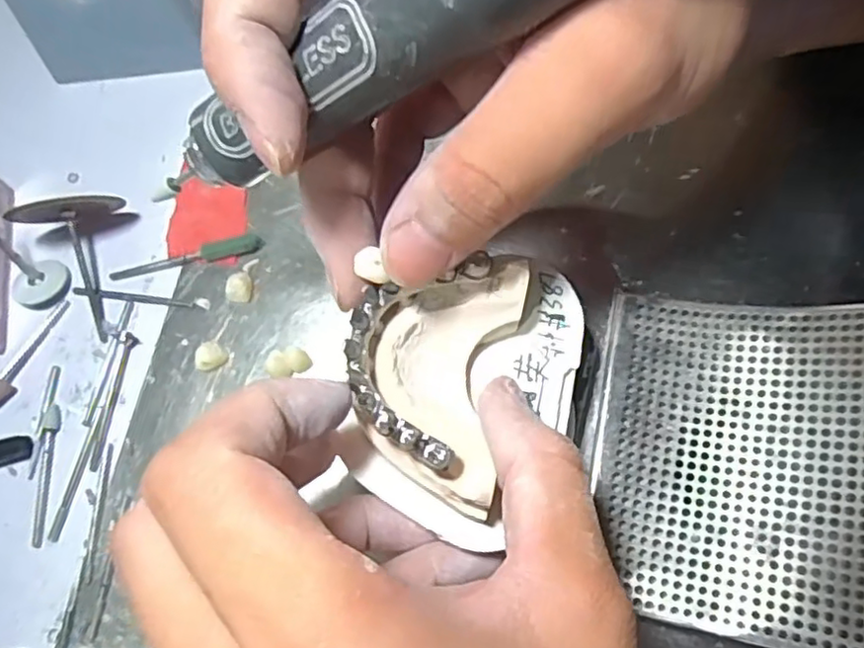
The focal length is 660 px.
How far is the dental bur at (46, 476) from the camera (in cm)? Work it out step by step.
Edges: (54, 403), (32, 547)
True size ≈ 4.7 cm
Size in pixels = sqrt((54 - 32)^2 + (547 - 403)^2) = 146 px
Depth = focal length * true size / size in pixels = 660 * 4.7 / 146 = 21.2 cm
